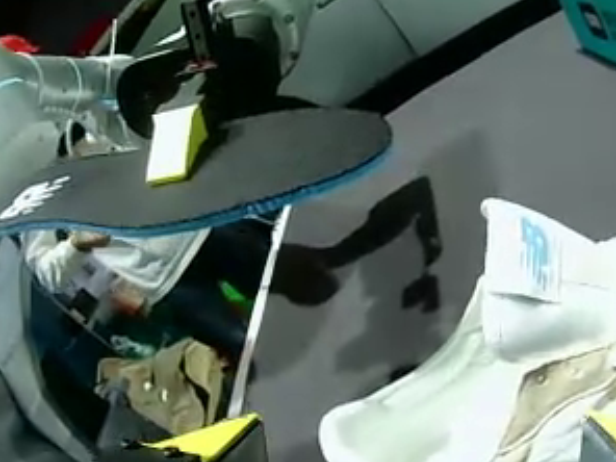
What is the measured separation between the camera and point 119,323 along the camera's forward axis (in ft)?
7.358

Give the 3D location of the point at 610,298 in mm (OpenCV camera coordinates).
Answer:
(122, 27, 148)

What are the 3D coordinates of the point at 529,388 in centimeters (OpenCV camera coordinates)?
(8.4, 6.1, 14.8)

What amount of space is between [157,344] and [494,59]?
6.618 feet

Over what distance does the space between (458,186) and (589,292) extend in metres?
0.386

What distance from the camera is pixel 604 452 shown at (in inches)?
3.01

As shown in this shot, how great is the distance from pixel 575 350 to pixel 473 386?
0.271ft

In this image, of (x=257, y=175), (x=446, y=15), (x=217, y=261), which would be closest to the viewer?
(x=257, y=175)

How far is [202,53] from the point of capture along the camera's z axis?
253 mm

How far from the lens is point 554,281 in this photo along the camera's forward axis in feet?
0.473

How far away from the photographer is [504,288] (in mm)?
141

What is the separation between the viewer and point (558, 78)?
1.776 ft

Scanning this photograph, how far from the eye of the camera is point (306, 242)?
73.4cm

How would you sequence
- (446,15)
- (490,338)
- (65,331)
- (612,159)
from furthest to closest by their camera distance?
(446,15) → (65,331) → (612,159) → (490,338)

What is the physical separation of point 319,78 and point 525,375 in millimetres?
2526

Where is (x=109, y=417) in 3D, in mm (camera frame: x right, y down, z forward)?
(-551, 459, 1008)

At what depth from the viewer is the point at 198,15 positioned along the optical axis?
238 millimetres

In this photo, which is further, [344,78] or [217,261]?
[344,78]

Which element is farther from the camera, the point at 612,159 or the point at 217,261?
the point at 217,261

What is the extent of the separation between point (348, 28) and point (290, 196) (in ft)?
7.961

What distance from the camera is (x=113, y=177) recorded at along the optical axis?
215 mm

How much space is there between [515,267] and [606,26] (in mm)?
481
